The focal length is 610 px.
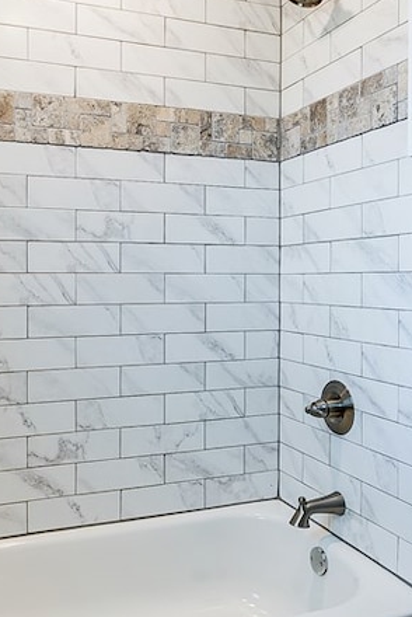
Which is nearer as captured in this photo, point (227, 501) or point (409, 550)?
point (409, 550)

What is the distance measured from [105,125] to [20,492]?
1266mm

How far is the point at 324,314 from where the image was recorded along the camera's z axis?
2.13 metres

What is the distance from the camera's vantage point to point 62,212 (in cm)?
201

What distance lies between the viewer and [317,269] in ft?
7.11

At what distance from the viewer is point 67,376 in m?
2.06

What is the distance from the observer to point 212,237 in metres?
2.25

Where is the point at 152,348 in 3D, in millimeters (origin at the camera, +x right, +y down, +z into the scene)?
(-196, 137, 2174)

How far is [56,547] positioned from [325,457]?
3.09 feet

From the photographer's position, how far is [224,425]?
7.57 feet

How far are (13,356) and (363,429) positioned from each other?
3.72ft

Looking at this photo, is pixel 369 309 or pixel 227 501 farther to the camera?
pixel 227 501

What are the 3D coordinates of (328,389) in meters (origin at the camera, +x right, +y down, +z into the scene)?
(0.40, 0.26, 2.08)

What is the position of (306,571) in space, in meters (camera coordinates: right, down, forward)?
(0.32, 0.86, 2.11)

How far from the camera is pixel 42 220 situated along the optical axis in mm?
1988

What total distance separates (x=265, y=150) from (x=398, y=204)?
2.32ft

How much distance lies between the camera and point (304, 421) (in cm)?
225

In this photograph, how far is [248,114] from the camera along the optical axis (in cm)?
230

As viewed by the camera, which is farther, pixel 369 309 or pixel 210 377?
pixel 210 377

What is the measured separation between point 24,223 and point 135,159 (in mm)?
449

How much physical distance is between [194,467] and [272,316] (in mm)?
634
